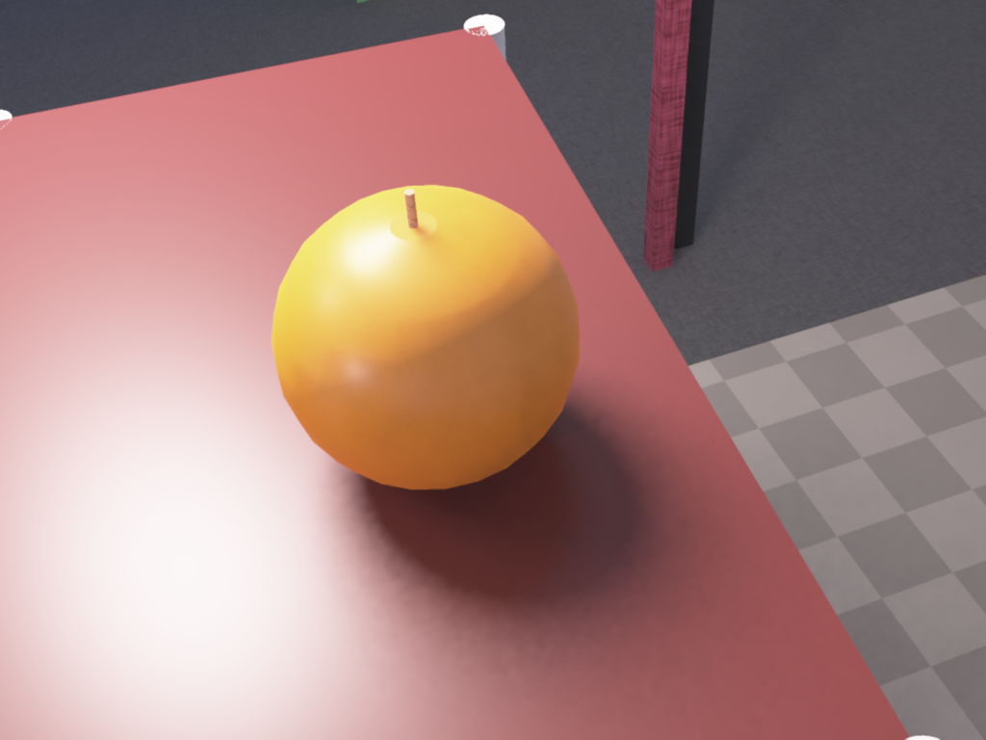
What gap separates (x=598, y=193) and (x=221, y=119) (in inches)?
62.65

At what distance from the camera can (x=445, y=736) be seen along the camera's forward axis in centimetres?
27.7

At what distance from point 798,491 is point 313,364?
494 mm

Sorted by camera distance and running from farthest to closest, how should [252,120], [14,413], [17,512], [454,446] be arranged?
[252,120]
[14,413]
[17,512]
[454,446]

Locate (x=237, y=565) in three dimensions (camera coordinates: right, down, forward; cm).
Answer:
(-6.8, 5.2, 31.5)

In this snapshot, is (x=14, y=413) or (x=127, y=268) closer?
(x=14, y=413)

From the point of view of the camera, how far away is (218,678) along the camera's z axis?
0.955ft

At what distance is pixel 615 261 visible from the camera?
0.40m

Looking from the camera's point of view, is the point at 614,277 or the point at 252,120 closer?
the point at 614,277

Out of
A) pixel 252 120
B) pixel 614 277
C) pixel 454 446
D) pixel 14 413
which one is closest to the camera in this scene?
pixel 454 446

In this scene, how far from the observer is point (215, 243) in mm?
413

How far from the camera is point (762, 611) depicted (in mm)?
297

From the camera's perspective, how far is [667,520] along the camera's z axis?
0.32 m

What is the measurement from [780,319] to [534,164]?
1.40 metres

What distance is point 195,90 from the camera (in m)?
0.48

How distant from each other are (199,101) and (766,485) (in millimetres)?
417

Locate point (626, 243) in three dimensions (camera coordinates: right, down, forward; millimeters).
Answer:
(215, -205, 1922)

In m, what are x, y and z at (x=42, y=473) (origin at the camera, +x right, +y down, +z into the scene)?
(-0.129, 0.030, 0.341)

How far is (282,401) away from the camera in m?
0.36

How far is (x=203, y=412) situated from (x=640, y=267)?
1566mm

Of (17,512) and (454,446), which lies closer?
(454,446)

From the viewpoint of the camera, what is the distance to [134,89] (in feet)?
7.67

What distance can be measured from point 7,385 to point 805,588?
0.24 metres
